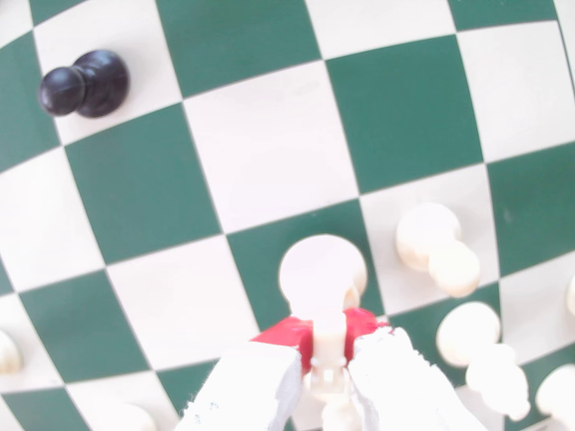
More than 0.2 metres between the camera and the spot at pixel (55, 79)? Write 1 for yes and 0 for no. 0
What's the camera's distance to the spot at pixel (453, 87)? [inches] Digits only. 4.9
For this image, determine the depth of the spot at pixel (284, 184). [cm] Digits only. 13.0
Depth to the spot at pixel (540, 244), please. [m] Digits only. 0.137
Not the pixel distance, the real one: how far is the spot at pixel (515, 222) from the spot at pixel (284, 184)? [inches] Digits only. 2.8
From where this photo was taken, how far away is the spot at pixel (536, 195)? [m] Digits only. 0.133
